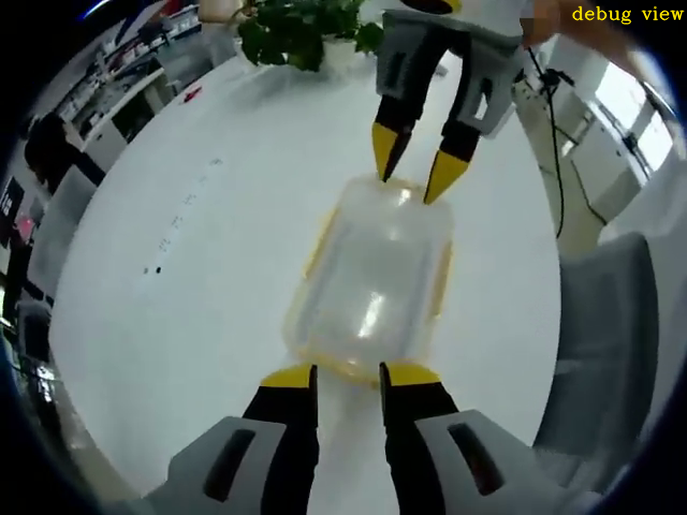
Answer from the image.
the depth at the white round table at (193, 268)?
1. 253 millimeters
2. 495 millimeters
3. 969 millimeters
1.
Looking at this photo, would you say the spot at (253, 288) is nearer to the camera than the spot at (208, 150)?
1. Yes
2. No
1.
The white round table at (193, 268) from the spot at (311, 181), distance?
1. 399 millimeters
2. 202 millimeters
2.
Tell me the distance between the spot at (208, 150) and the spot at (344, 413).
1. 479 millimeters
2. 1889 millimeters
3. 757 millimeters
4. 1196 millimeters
1.
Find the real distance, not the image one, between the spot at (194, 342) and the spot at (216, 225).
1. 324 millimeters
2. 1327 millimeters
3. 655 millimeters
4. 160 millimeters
4.
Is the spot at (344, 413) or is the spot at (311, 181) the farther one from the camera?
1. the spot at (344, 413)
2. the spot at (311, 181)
2.
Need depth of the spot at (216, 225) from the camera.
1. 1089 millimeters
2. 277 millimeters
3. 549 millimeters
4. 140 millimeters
2.
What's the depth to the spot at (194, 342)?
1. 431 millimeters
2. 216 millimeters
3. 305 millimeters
2.
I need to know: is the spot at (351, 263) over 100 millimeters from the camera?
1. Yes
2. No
1.
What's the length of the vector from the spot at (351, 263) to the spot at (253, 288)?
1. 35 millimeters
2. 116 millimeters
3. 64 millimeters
2.
